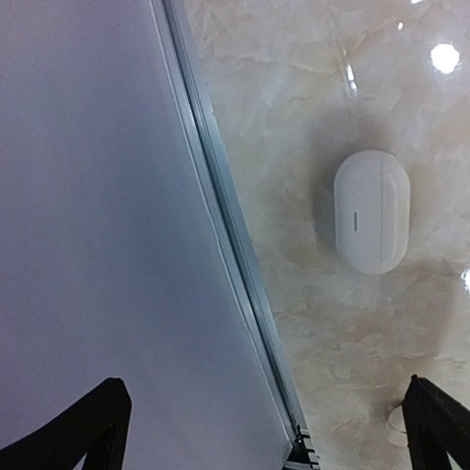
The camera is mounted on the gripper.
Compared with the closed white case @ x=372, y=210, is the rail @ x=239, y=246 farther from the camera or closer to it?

Farther

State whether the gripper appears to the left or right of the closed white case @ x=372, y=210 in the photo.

Left

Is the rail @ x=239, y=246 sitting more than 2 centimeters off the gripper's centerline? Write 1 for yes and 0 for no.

1

